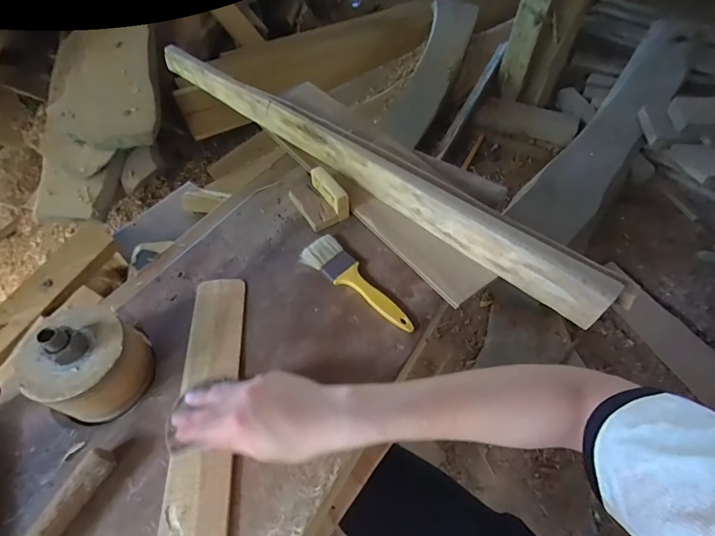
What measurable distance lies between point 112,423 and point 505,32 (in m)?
2.418

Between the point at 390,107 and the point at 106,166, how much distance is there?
1.180 m

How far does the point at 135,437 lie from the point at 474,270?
1.413ft

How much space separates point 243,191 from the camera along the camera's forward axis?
64.5 cm

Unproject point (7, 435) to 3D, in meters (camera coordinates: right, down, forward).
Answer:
(-0.374, 0.178, 0.420)

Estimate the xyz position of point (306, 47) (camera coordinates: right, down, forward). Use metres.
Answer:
(-0.270, -1.172, 2.089)

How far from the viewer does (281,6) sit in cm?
242.6

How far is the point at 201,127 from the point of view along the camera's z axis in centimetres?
171.4

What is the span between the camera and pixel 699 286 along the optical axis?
4.161 ft

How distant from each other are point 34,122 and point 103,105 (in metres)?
0.519

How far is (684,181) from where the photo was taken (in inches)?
55.17

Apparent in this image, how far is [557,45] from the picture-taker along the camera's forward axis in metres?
1.783

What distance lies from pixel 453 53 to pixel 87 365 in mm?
2140

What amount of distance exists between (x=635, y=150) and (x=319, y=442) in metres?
1.816

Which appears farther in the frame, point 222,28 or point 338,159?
point 222,28

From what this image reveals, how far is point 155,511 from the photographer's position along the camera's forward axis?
0.375m

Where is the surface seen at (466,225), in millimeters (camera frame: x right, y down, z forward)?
(140, -55, 505)

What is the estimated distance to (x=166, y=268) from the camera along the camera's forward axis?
54.0cm

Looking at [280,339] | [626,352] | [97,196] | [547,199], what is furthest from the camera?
[547,199]

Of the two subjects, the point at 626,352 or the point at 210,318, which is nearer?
the point at 210,318

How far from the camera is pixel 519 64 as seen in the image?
1894 millimetres

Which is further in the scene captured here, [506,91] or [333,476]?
[506,91]

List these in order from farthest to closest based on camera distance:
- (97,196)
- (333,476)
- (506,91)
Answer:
(506,91) > (97,196) > (333,476)
